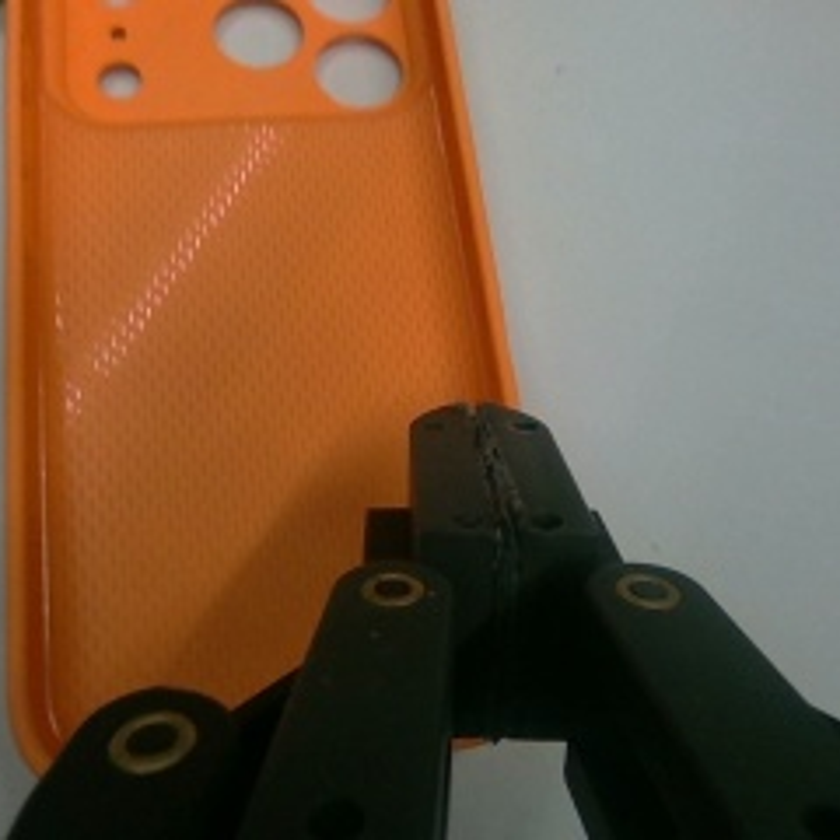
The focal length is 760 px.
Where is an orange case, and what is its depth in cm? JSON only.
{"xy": [253, 288], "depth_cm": 12.8}
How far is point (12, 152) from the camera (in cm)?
12.8
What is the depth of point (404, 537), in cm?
8.3
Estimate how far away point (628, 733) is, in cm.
6.1
